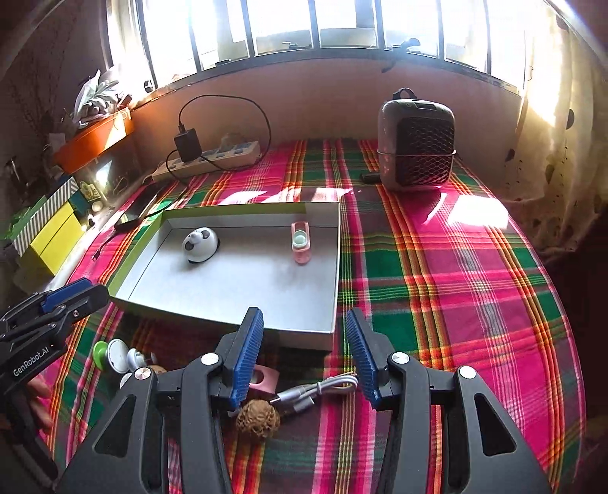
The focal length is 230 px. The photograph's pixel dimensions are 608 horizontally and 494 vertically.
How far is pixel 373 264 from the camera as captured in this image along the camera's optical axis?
8.85 inches

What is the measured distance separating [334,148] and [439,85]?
29.4 centimetres

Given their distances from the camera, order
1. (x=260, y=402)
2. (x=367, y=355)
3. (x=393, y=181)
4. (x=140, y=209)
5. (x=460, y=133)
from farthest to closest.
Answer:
(x=460, y=133) → (x=140, y=209) → (x=393, y=181) → (x=260, y=402) → (x=367, y=355)

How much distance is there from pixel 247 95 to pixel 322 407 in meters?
0.564

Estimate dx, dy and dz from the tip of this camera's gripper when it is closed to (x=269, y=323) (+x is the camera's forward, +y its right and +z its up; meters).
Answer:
(0.062, -0.029, -0.022)

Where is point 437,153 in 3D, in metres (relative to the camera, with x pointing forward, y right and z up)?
(0.252, 0.179, 0.135)

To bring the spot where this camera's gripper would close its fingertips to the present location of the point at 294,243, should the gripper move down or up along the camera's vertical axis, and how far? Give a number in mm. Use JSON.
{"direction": "up", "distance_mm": 48}

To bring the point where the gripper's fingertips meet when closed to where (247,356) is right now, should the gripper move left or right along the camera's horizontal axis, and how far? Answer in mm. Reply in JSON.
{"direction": "left", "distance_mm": 23}

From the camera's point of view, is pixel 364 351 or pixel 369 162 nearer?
pixel 364 351

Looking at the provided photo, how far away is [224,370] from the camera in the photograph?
0.072m

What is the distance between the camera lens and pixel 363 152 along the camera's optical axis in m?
0.417

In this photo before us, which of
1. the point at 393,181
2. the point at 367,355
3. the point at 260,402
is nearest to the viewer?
the point at 367,355

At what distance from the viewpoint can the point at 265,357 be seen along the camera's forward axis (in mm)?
171

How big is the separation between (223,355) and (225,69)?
563 millimetres

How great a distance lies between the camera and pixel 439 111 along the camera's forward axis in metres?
0.219

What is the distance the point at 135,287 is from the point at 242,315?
0.511ft

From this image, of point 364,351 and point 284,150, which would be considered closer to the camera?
point 364,351

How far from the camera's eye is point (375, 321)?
18.1 cm

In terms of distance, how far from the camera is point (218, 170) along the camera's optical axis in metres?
0.428

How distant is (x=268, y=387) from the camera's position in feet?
0.458

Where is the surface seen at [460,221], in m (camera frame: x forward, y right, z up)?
(0.255, 0.208, 0.044)

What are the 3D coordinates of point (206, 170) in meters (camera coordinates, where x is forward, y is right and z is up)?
(0.430, -0.196, 0.173)

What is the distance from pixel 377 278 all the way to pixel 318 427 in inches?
5.54

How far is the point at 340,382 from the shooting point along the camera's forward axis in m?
0.143

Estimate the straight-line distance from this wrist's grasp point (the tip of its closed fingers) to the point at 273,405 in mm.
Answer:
68

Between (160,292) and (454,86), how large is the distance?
0.658 metres
